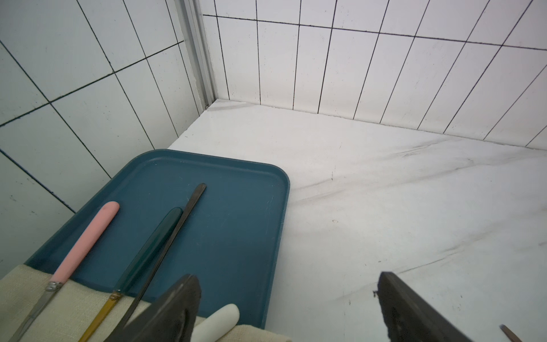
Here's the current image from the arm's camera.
What is the direct line distance between the beige cloth at (x=74, y=307) and the dark-blue tray at (x=231, y=225) in cm? Approximately 14.0 cm.
ok so the dark-blue tray at (x=231, y=225) and the spot at (x=401, y=54), which one is further away from the camera in this shot The spot at (x=401, y=54).
Estimate the real-world distance between the spot at (x=481, y=43) and the spot at (x=369, y=29). Report lengths in cm. Approximately 18.3 cm.
I want to know how far the spot at (x=338, y=331) is from the camera. Report lengths in cm. Approximately 16.2 cm.
Depth to the spot at (x=95, y=71), please. Report lengths in cm. Approximately 26.4 cm.
Can you measure the spot at (x=437, y=253) to the spot at (x=95, y=71) in cm? Approximately 48.2 cm.
